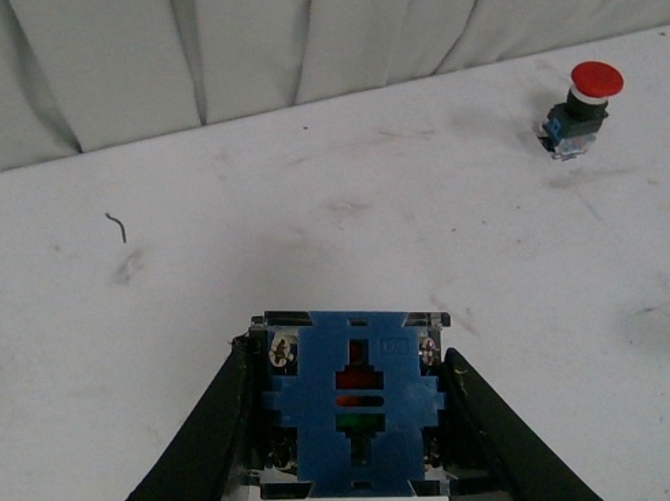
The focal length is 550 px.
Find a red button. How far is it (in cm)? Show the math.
Position in the image: (596, 80)
Edge pixels: (573, 80), (622, 80)
Size in pixels = 622 − 573 = 49 px
Actual size ≈ 3.5 cm
Distance = focal length × actual size ÷ size in pixels = 550 × 3.5 ÷ 49 = 39.3 cm
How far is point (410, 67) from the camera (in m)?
0.495
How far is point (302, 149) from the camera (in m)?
0.472
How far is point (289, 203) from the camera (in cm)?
43.9
